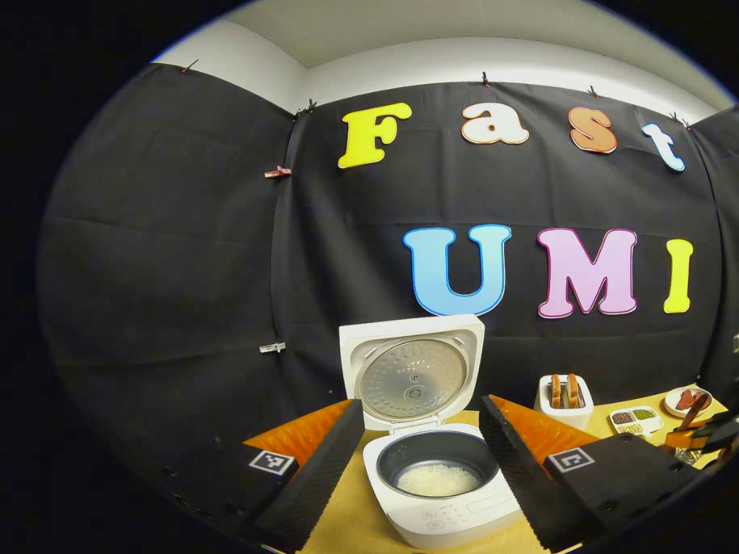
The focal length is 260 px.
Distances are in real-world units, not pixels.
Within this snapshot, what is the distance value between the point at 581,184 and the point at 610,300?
43.1 cm

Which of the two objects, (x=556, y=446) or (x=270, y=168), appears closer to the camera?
(x=556, y=446)

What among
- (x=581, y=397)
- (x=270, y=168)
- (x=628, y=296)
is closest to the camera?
(x=581, y=397)

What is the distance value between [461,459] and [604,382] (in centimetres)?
54.8

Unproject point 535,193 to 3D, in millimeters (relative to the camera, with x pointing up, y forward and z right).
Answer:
(302, 637, 496)

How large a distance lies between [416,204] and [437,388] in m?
0.613

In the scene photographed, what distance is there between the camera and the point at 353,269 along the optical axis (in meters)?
0.858

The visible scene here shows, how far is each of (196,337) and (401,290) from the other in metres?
0.670

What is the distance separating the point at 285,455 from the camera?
0.075 m

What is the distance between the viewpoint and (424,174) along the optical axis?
0.770m

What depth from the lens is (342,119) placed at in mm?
888

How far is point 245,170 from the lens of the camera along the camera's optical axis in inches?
31.65

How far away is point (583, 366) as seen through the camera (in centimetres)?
52.4

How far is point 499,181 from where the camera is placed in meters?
0.680

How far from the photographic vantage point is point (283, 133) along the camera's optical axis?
37.01 inches

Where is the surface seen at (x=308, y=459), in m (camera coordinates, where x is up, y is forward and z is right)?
(-0.080, 0.076, -0.029)

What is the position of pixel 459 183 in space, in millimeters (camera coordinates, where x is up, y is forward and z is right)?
(338, 729, 271)

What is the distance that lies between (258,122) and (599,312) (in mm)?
1442

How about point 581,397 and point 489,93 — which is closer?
point 581,397

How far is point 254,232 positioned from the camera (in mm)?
864

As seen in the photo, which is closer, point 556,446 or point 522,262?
point 556,446

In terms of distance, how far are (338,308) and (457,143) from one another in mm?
759

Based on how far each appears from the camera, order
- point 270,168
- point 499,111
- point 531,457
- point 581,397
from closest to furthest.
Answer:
point 531,457, point 581,397, point 499,111, point 270,168
